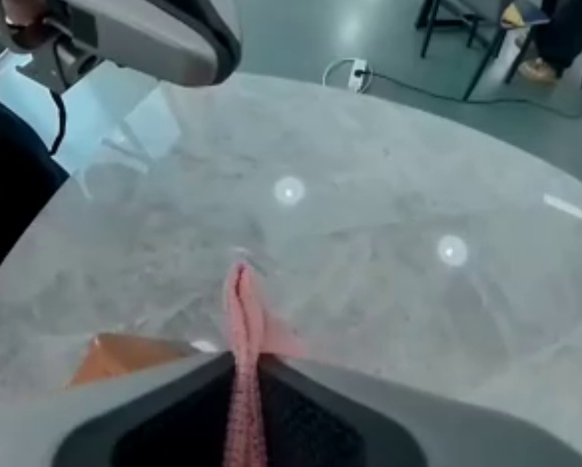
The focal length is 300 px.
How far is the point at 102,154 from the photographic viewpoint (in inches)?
10.06

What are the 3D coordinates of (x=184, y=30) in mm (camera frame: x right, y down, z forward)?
(-45, -89, 109)

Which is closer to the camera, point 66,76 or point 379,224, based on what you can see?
point 66,76

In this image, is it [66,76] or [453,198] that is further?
[453,198]

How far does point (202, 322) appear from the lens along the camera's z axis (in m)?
0.20

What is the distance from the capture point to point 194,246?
8.61 inches

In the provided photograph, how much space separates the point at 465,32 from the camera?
141.0 centimetres

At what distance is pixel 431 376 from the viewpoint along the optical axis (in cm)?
18.2

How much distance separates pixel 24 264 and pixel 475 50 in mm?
1963

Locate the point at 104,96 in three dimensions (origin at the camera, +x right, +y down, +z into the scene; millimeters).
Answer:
(-1030, -758, 1382)

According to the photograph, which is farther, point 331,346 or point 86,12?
point 331,346

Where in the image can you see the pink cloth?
(246, 360)

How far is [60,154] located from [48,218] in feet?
4.77

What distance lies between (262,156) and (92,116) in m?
1.59

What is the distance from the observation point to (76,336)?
0.19 metres

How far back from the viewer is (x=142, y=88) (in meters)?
1.40

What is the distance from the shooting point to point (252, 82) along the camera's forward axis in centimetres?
28.5

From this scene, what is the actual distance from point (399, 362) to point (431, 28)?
155.9cm
